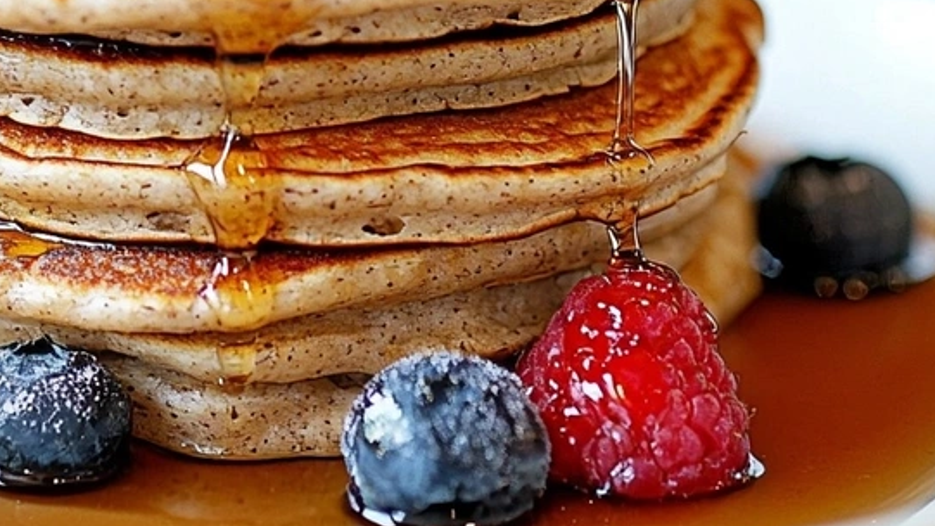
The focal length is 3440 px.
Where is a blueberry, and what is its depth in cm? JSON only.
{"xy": [445, 447], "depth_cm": 30.1}
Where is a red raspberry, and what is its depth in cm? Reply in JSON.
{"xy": [638, 390], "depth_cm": 31.0}
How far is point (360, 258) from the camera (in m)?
0.322
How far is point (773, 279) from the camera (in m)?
0.365
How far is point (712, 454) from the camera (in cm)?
30.9
